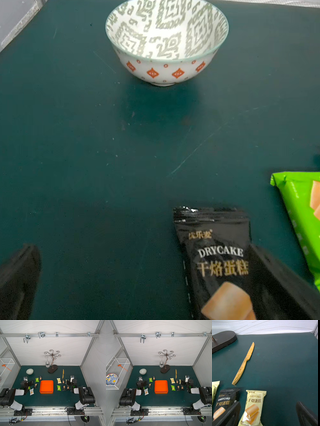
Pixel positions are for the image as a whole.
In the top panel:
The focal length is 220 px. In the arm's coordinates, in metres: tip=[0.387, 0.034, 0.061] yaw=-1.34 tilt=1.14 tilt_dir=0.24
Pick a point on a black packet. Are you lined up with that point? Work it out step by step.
Black packet: at (214, 260)
Going straight down, the gripper lands at: (145, 277)
Gap right in the image ≈ 0.040 m
Gap up in the image ≈ 0.006 m
Image right, in the arm's axes = (cos(yaw), sin(yaw)) = (cos(-1.34), sin(-1.34)) = (0.229, -0.973)
Image up, in the arm's axes = (-sin(yaw), cos(yaw)) = (0.973, 0.229)
Move = gap right * image right + gap up * image up = 0.040 * (0.229, -0.973) + 0.006 * (0.973, 0.229) = (0.015, -0.038) m
Goal = tip + move = (0.387, 0.034) + (0.015, -0.038) = (0.402, -0.004) m
Length of the move = sqrt(0.015^2 + (-0.038)^2) = 0.041 m
Lined up (within 0.02 m)? 0.041 >= 0.02, so no
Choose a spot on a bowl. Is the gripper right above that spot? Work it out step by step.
Bowl: at (165, 37)
Going straight down, the gripper lands at: (145, 277)
Gap right in the image ≈ 0.029 m
Gap up in the image ≈ 0.247 m
Image right, in the arm's axes = (cos(yaw), sin(yaw)) = (cos(-1.34), sin(-1.34)) = (0.229, -0.973)
Image up, in the arm's axes = (-sin(yaw), cos(yaw)) = (0.973, 0.229)
Move = gap right * image right + gap up * image up = 0.029 * (0.229, -0.973) + 0.247 * (0.973, 0.229) = (0.247, 0.028) m
Goal = tip + move = (0.387, 0.034) + (0.247, 0.028) = (0.634, 0.062) m
Length of the move = sqrt(0.247^2 + 0.028^2) = 0.249 m
Lined up (within 0.02 m)? 0.249 >= 0.02, so no
